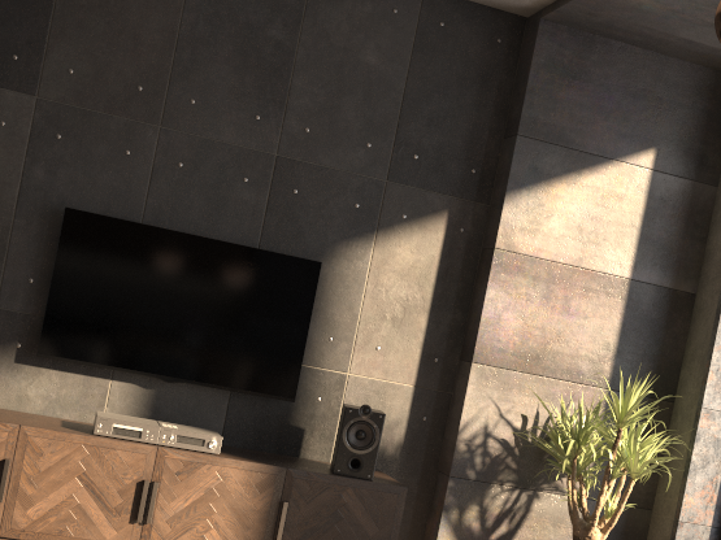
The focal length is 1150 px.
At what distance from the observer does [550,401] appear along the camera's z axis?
19.7 ft

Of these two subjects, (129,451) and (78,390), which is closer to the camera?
(129,451)

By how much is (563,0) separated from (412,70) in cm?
84

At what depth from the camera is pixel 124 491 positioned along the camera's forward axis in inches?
202

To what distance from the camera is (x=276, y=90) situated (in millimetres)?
5858

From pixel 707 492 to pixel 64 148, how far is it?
3.66 m

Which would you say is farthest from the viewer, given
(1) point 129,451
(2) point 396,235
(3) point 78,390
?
(2) point 396,235

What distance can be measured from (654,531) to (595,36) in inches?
104

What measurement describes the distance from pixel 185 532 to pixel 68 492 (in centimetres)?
55

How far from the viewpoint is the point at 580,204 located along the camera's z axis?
238 inches

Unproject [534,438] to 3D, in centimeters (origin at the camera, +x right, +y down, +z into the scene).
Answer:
(88, 85, 575)

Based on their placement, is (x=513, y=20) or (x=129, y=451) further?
(x=513, y=20)

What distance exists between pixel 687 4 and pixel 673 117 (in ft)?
3.10

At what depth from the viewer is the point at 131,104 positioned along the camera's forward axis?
5.69 m

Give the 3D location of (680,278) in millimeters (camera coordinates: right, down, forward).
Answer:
(1732, 46, 6180)

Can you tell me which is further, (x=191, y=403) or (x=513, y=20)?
(x=513, y=20)

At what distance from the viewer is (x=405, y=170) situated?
6017 mm

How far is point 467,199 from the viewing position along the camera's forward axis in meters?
6.10

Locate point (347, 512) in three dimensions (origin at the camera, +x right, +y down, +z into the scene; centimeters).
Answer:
(-6, 115, 538)

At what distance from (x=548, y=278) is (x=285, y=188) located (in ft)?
4.73

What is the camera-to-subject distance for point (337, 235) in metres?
5.93

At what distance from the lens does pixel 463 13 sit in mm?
6104

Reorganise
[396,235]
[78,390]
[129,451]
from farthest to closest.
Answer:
[396,235], [78,390], [129,451]
